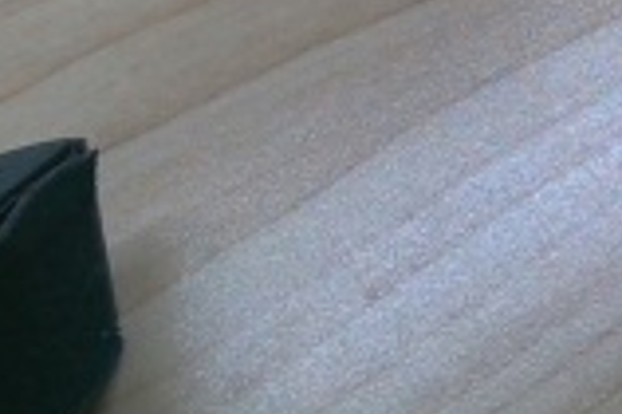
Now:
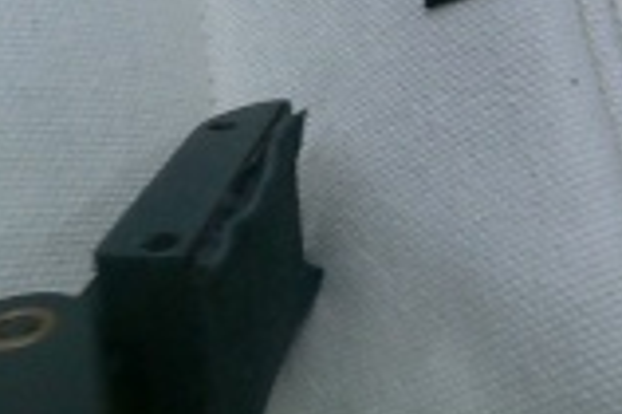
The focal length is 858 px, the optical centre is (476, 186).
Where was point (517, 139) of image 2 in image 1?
out of view
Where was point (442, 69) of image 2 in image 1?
out of view
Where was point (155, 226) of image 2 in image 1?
on the gripper
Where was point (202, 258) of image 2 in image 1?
on the gripper
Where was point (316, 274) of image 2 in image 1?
moved
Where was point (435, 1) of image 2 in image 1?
out of view
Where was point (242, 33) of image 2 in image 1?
out of view
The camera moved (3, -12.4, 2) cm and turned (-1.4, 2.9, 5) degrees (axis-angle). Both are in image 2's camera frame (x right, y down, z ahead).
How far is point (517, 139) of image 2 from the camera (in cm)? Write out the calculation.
In image 1: out of view, so can't triangulate
Depth by eye ≈ 10.6 cm
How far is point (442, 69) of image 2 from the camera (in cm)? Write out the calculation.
In image 1: out of view, so can't triangulate
Depth by eye ≈ 11.5 cm
